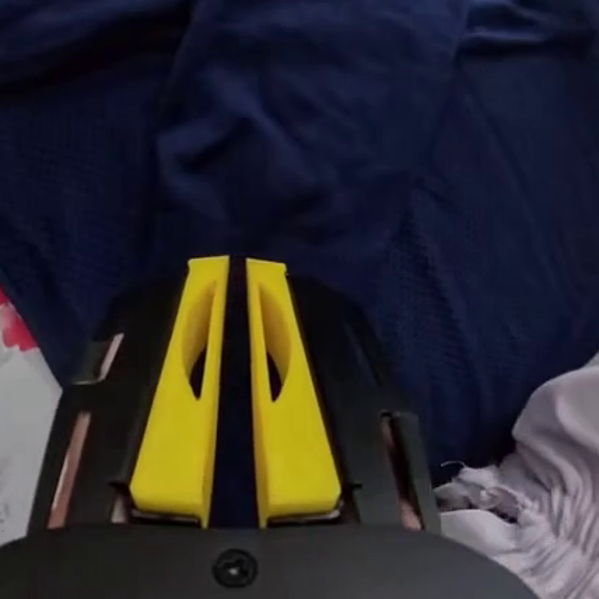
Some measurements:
(1) closest to cam between the spot at pixel 304,237 and the spot at pixel 498,302? Answer in a sentence.
Solution: The spot at pixel 304,237 is closer to the camera.
(2) How far is the spot at pixel 462,170 from me, looking through this camera in inches? Tell me briefly.
Solution: 9.0 inches, roughly.
(3) How far do you reckon the spot at pixel 77,287 is from the spot at pixel 437,185 in inches? Answer in a sentence.
Solution: I'd say 8.3 inches.
(4) In the actual world, the spot at pixel 484,378 is how far from the spot at pixel 304,237 in inches? Answer in a sentence.
Solution: They're about 5.9 inches apart.
